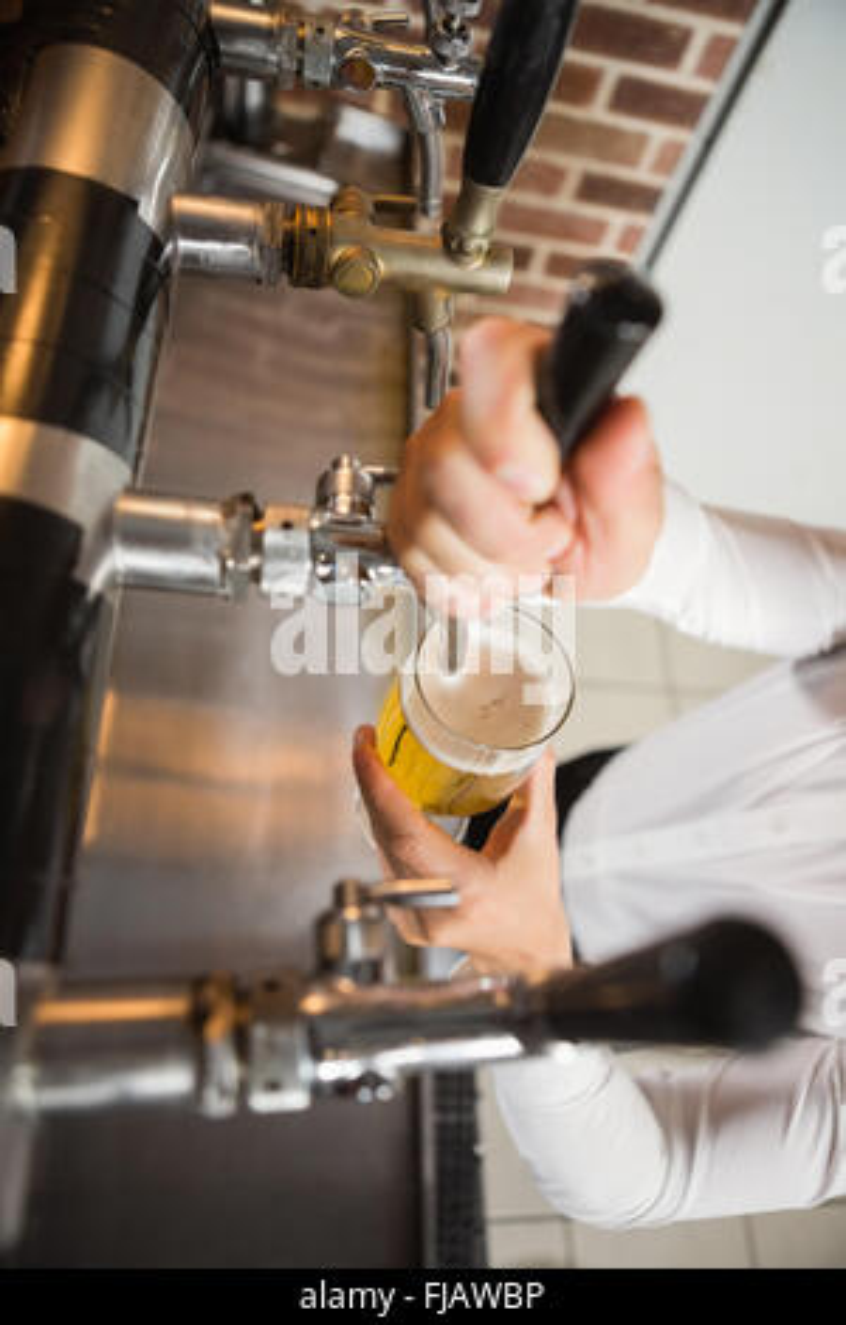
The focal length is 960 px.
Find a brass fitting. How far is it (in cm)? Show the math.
Location: (382, 255)
Opposite edges: (286, 235), (509, 280)
Span in pixels = √((509 - 286)² + (280 - 235)²) = 227 px
Physical span ≈ 10.1 cm
Distance from the camera = focal length · physical span / span in pixels = 960 · 10.1 / 227 = 42.7 cm
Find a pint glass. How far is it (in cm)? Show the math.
Location: (475, 711)
Opposite edges: (407, 793), (545, 621)
Span in pixels = √((545 - 407)² + (793 - 621)²) = 221 px
Physical span ≈ 11.3 cm
Distance from the camera = focal length · physical span / span in pixels = 960 · 11.3 / 221 = 49.1 cm
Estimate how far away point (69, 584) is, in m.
0.322
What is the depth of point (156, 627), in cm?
70.1
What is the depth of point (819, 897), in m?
0.638
